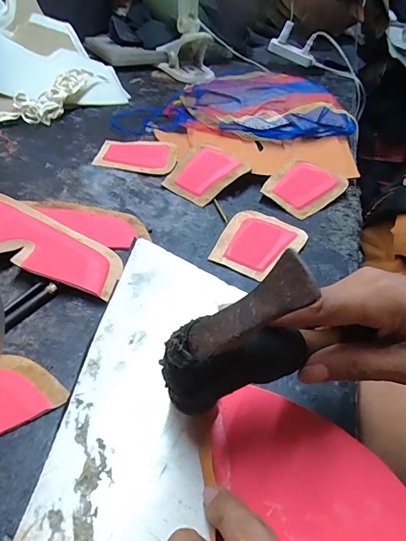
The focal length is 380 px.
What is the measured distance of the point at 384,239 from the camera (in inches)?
37.52

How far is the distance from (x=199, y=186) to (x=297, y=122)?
22.0 centimetres

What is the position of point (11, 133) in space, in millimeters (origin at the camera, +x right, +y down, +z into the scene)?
(-266, -190, 525)

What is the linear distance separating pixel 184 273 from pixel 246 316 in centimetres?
15.7

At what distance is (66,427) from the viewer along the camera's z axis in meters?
0.223

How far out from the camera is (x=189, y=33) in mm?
704

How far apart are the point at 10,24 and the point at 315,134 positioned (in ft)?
1.594

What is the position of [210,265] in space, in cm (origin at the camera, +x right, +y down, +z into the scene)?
(0.7, -0.5, 36.8)

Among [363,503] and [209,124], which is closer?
[363,503]

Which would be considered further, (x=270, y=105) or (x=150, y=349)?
(x=270, y=105)

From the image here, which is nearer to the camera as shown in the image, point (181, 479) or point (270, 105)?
point (181, 479)

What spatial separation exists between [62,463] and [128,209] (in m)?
0.277

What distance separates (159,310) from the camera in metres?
0.292

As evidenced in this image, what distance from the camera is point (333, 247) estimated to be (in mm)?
403

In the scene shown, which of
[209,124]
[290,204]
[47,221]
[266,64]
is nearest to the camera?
[47,221]

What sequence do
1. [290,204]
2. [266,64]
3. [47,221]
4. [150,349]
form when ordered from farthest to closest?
[266,64]
[290,204]
[47,221]
[150,349]

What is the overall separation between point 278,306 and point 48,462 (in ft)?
0.509

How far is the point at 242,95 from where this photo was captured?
2.052ft

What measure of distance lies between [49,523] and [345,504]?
153 millimetres

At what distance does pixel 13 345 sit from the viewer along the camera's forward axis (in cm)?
28.6

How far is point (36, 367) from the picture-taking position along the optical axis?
0.270 m

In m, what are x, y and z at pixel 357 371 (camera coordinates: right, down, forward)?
(0.082, 0.054, 0.201)

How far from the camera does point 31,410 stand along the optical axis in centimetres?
24.8
